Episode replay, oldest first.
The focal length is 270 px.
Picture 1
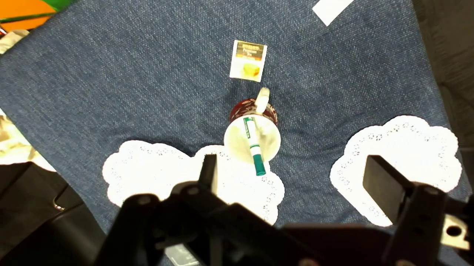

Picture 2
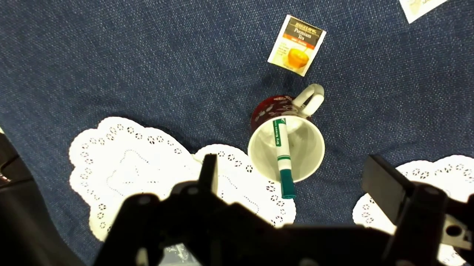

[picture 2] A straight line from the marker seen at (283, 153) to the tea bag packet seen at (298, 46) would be 15 cm long.
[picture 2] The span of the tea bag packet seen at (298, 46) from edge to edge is 6 cm.
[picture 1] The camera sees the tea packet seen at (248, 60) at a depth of 48 cm.
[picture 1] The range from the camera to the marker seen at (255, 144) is 47 cm.
